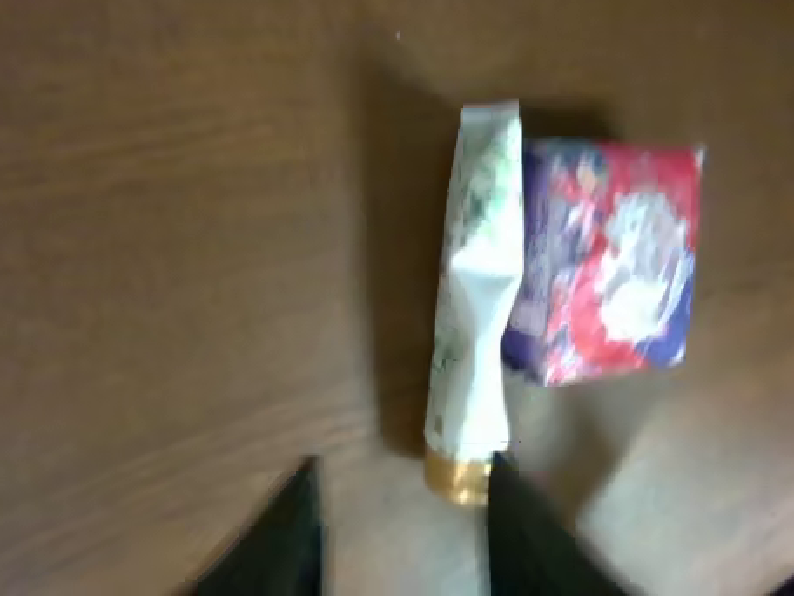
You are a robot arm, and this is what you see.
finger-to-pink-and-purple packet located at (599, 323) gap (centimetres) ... 24.0
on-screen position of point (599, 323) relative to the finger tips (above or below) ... above
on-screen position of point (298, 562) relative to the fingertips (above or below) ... below
